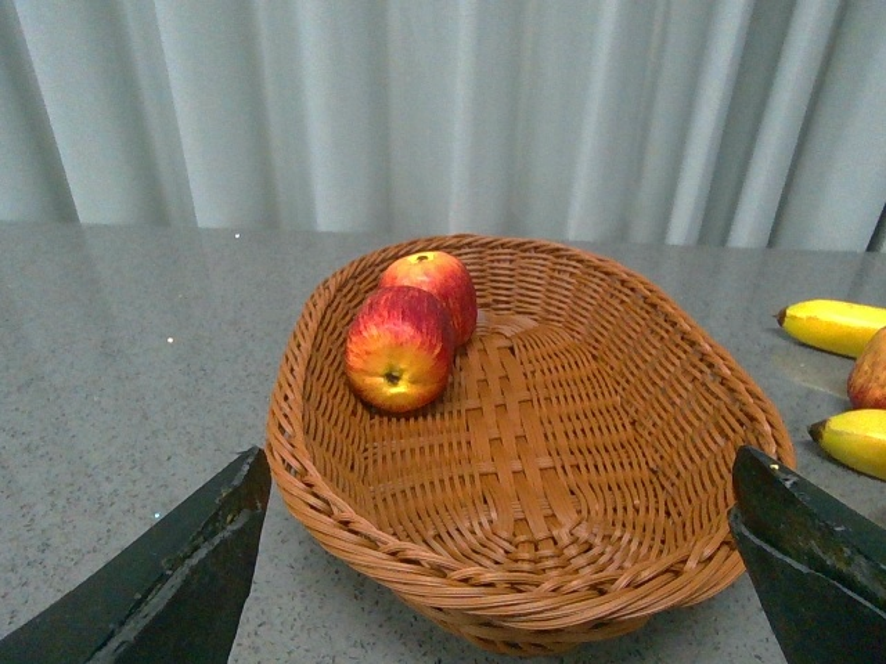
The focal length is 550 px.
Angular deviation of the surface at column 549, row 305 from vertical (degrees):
21°
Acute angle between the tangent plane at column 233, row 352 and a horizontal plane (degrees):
0°
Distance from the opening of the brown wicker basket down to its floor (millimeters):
57 millimeters
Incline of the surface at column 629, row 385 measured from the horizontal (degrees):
62°
